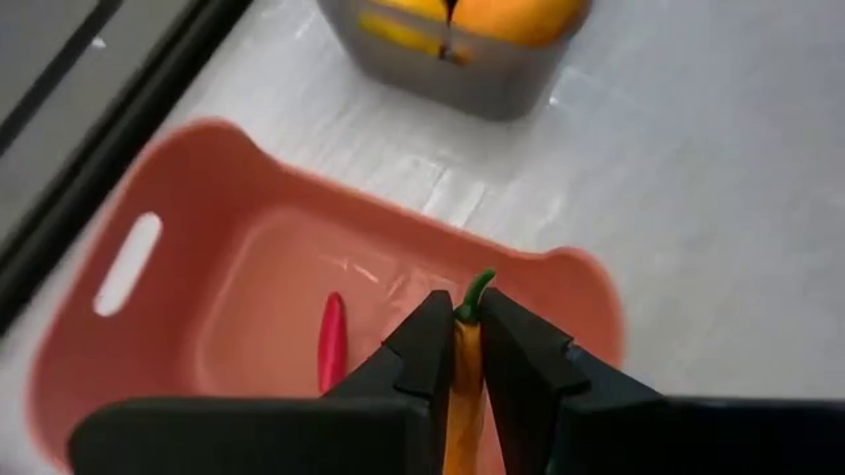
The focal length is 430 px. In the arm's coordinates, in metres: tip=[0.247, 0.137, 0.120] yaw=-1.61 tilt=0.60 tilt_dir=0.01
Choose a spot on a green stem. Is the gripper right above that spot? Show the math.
Green stem: at (468, 313)
Going straight down, the gripper lands at: (455, 335)
Error right in the picture ≈ 0.000 m
Error up in the picture ≈ 0.000 m
Picture right, in the arm's axes = (cos(yaw), sin(yaw)) = (cos(-1.61), sin(-1.61)) = (-0.039, -0.999)
Picture up, in the arm's axes = (-sin(yaw), cos(yaw)) = (0.999, -0.039)
Move = error right × picture right + error up × picture up = 0.000 × (-0.039, -0.999) + 0.000 × (0.999, -0.039) = (0.000, 0.000) m
Goal = tip + move = (0.247, 0.137) + (0.000, 0.000) = (0.247, 0.137) m
Length of the move = √(0.000² + 0.000²) = 0.000 m
Lined up (within 0.02 m)? 0.000 < 0.02, so yes
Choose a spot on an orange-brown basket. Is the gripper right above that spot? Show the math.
Orange-brown basket: at (186, 317)
Going straight down, the gripper lands at: (455, 335)
Error right in the picture ≈ -0.142 m
Error up in the picture ≈ 0.009 m
Picture right, in the arm's axes = (cos(yaw), sin(yaw)) = (cos(-1.61), sin(-1.61)) = (-0.039, -0.999)
Picture up, in the arm's axes = (-sin(yaw), cos(yaw)) = (0.999, -0.039)
Move = error right × picture right + error up × picture up = -0.142 × (-0.039, -0.999) + 0.009 × (0.999, -0.039) = (0.015, 0.142) m
Goal = tip + move = (0.247, 0.137) + (0.015, 0.142) = (0.262, 0.279) m
Length of the move = √(0.015² + 0.142²) = 0.143 m
Lined up (within 0.02 m)? 0.143 ≥ 0.02, so no
